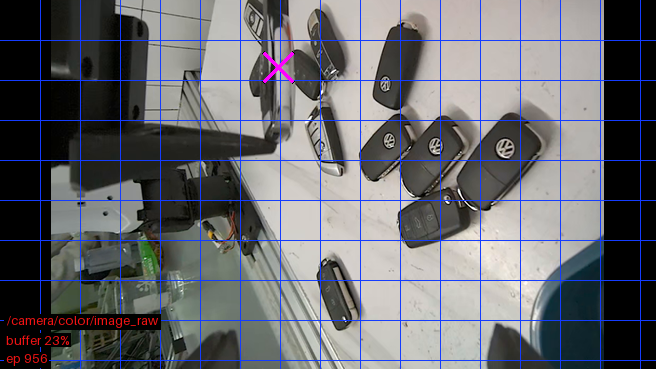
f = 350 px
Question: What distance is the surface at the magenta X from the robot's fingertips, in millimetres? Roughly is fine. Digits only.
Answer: 115

